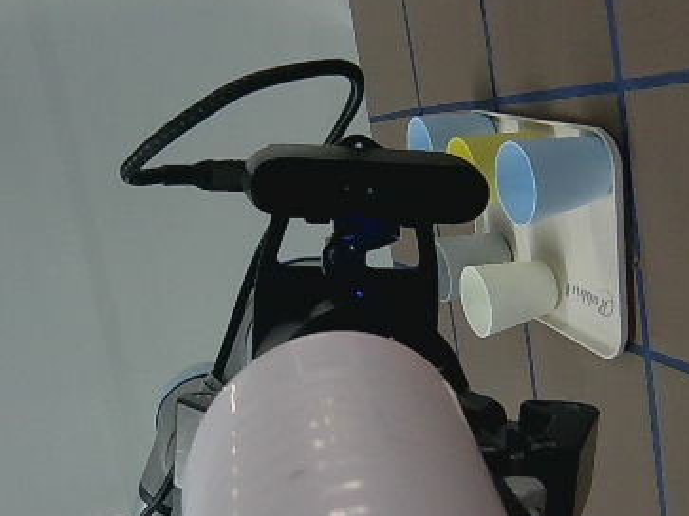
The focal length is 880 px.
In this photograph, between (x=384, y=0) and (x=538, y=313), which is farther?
(x=384, y=0)

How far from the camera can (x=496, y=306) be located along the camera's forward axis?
3.009ft

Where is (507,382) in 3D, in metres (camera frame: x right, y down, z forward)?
(0.207, 0.158, 1.123)

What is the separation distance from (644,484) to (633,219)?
10.45 inches

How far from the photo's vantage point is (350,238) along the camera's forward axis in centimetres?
32.3

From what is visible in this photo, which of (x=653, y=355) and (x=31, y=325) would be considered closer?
(x=653, y=355)

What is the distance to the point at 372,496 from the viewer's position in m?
0.136

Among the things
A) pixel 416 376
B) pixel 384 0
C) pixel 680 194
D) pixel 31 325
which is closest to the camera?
pixel 416 376

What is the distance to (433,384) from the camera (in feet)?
0.581

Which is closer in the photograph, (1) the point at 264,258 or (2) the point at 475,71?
(1) the point at 264,258

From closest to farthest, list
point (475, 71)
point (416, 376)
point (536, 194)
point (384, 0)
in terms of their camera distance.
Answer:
point (416, 376) → point (536, 194) → point (475, 71) → point (384, 0)

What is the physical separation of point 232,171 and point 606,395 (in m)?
0.645

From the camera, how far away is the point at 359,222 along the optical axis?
12.66 inches

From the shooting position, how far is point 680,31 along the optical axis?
67.4 cm

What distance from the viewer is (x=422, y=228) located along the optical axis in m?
0.328

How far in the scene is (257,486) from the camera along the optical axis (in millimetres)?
148

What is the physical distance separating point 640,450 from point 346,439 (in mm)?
770

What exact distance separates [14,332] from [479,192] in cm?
168.0

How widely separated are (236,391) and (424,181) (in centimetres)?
15.9

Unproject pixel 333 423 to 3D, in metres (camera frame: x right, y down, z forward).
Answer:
(-0.002, 0.029, 0.155)

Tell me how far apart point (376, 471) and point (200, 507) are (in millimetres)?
39

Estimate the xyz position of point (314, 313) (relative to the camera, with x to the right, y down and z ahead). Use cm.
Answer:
(-1.1, 2.0, 31.7)

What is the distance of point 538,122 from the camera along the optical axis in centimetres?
89.0
